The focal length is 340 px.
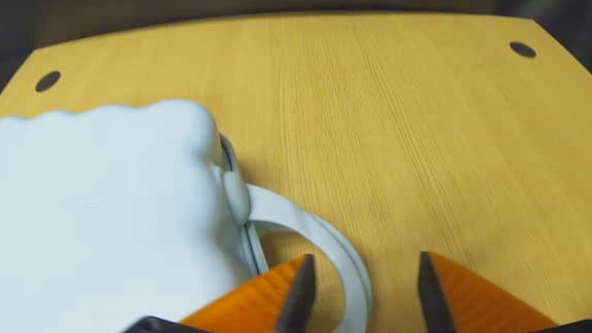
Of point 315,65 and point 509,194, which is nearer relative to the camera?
point 509,194

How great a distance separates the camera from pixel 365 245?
27.1 cm

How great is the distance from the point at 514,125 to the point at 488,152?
0.07 metres

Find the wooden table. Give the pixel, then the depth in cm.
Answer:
(433, 142), 33.3 cm

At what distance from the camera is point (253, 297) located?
0.375 ft

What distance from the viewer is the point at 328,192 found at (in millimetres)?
305

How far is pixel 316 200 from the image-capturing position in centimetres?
29.9

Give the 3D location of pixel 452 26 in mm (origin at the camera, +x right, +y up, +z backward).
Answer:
(272, 284, -486)

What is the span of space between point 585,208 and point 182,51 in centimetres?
59.3

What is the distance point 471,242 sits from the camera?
0.853 feet

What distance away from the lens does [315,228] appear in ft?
0.76

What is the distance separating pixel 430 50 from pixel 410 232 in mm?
328

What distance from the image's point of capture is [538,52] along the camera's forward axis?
438 millimetres

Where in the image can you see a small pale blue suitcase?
(93, 224)

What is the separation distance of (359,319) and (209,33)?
0.49 meters

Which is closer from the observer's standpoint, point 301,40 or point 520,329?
point 520,329

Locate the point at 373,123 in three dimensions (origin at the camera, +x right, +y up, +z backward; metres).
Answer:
(0.086, 0.053, -0.354)

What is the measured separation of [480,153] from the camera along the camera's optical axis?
1.046 ft

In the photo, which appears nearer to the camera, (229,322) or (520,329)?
(520,329)
